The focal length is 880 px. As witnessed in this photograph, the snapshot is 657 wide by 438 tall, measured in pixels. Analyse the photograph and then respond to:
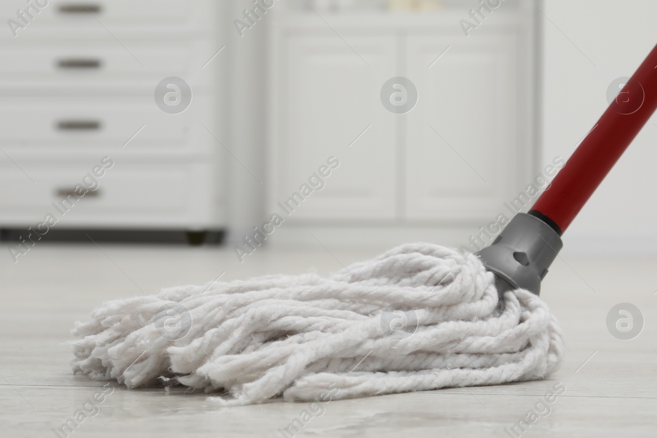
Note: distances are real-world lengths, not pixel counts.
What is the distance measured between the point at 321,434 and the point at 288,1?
285cm

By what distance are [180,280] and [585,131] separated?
4.66 ft

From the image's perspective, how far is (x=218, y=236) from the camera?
295 cm

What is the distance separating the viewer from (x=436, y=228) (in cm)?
286

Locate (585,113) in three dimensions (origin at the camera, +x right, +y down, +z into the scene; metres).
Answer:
(0.73, -0.30, 2.55)

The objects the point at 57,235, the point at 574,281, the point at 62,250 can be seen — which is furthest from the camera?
the point at 57,235

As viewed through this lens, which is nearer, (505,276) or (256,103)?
(505,276)

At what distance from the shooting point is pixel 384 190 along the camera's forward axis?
9.31 ft

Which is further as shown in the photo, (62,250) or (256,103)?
(256,103)

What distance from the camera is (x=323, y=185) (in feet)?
9.33

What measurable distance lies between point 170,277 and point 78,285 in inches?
9.2

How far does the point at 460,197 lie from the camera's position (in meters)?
2.85

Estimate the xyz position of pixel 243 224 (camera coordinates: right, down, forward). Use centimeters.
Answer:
(-31, 2, 315)

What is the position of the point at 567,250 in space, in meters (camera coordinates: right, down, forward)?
(0.68, 0.09, 2.54)

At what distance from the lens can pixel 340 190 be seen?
9.33 feet

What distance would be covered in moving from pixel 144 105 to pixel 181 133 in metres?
0.14

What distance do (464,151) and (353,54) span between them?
1.56 feet

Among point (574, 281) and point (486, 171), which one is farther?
point (486, 171)

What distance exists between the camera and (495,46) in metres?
2.84

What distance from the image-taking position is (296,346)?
58cm

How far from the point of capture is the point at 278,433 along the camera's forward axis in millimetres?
490

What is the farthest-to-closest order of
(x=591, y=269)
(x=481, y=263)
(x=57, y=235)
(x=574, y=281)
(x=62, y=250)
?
(x=57, y=235) > (x=62, y=250) > (x=591, y=269) > (x=574, y=281) > (x=481, y=263)

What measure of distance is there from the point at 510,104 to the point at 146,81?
3.83ft
